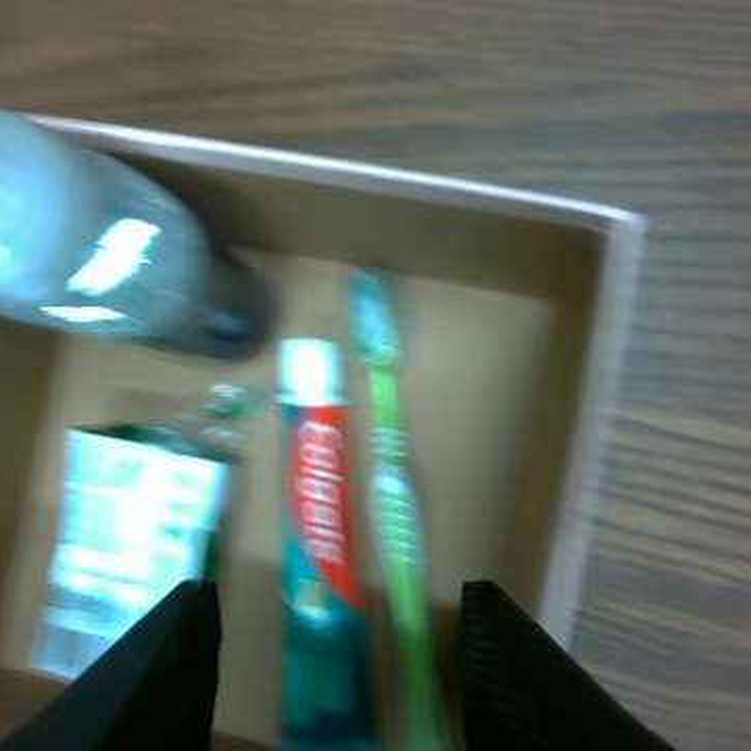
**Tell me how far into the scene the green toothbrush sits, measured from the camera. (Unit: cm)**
24.2 cm

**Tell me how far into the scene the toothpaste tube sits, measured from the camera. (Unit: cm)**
23.2 cm

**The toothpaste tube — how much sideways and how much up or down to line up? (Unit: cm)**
0.1 cm to the right / 13.2 cm down

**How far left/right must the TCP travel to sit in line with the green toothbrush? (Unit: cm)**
2.6 cm to the right

